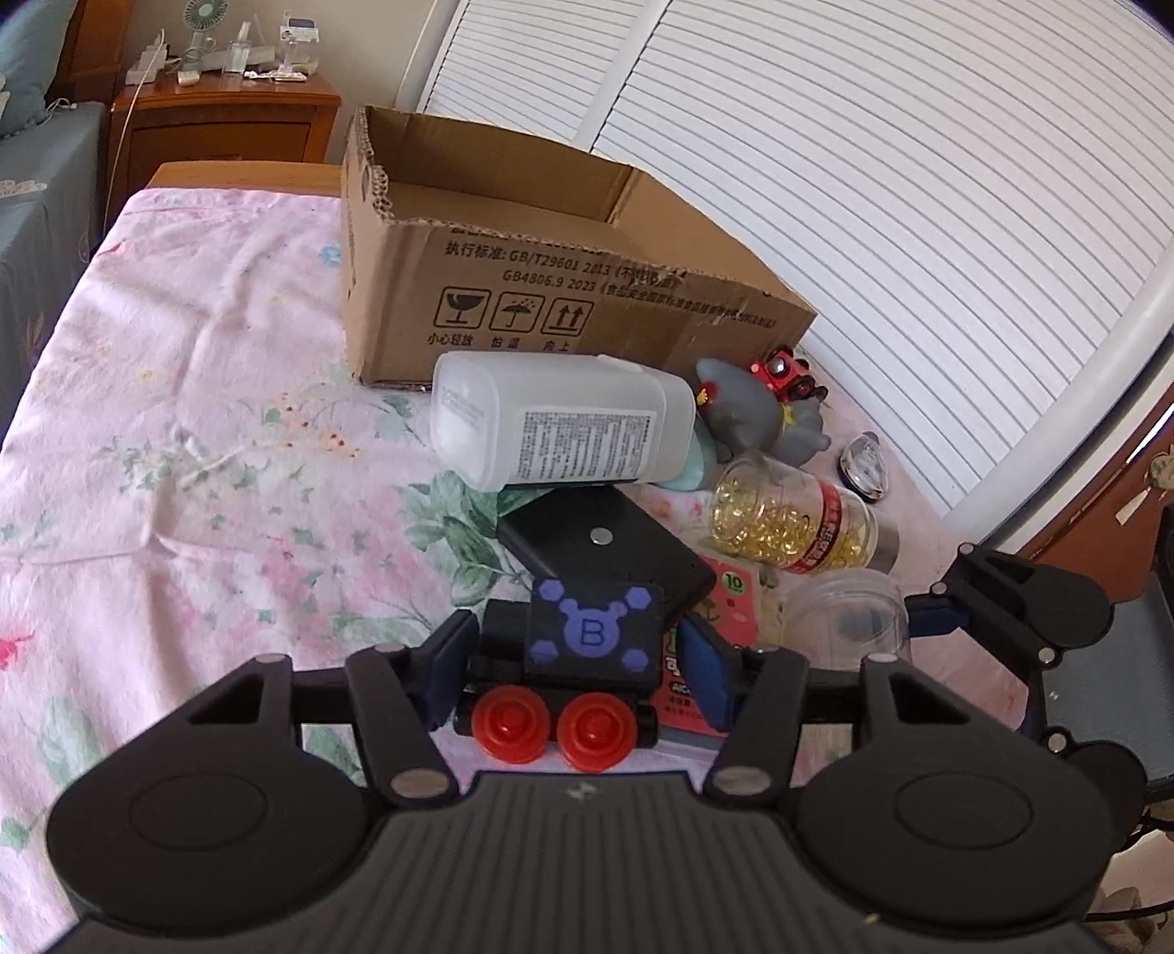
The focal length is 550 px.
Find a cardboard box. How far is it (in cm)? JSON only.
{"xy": [478, 236], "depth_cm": 17.8}
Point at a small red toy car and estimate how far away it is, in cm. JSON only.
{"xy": [784, 372], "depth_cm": 28.4}
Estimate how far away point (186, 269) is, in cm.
21.5
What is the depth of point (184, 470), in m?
0.15
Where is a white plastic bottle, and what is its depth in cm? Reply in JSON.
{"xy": [511, 415], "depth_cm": 16.3}
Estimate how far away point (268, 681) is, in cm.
8.0
